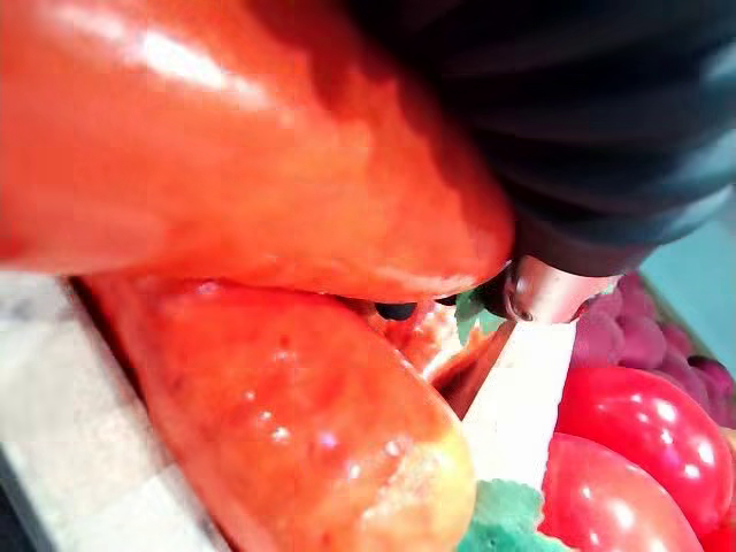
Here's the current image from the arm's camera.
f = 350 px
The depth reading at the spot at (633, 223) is 6 centimetres.
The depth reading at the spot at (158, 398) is 7 centimetres.
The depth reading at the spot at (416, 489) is 6 centimetres.
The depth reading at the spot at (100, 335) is 7 centimetres.
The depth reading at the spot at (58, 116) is 4 centimetres.
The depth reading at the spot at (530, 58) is 5 centimetres.
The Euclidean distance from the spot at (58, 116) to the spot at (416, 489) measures 7 centimetres.
